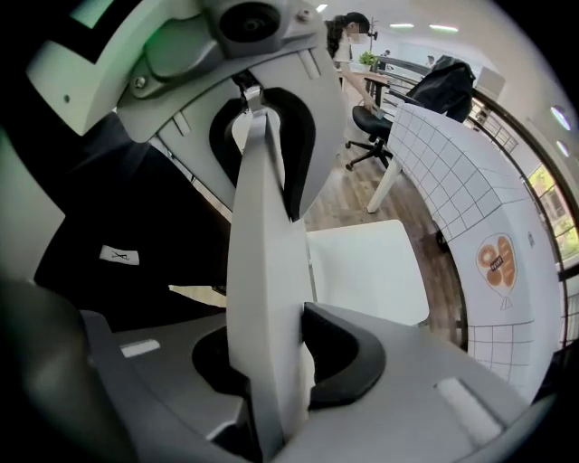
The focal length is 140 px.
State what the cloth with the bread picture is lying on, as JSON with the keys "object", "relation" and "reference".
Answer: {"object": "cloth with bread picture", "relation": "on", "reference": "table"}
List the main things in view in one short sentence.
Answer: There is a gripper holding a white panel, a white seat, a table with a grid-patterned cloth, a black office chair, a person and a wooden floor.
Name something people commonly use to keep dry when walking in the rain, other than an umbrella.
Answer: A raincoat
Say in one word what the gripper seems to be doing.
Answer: Grasping
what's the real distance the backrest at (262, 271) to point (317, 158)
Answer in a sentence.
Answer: The 3D distance between the backrest at (262, 271) and point (317, 158) comes to 79 mm.
